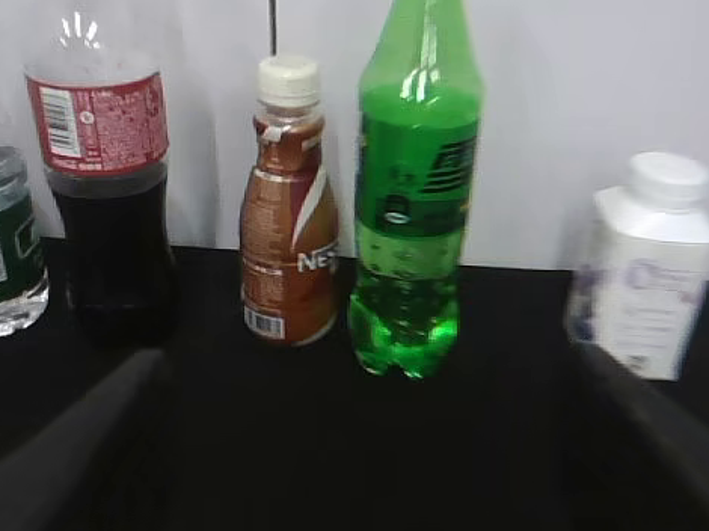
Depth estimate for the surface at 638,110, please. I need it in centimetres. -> Estimated at 53.3 centimetres.
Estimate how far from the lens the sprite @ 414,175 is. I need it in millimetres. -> About 388 millimetres.
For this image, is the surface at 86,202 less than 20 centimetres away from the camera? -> no
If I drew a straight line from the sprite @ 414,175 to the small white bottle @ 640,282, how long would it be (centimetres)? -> The distance is about 16.8 centimetres.
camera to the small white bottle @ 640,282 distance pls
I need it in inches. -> Roughly 17.8 inches.
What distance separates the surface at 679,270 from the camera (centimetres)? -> 44.0 centimetres, roughly.
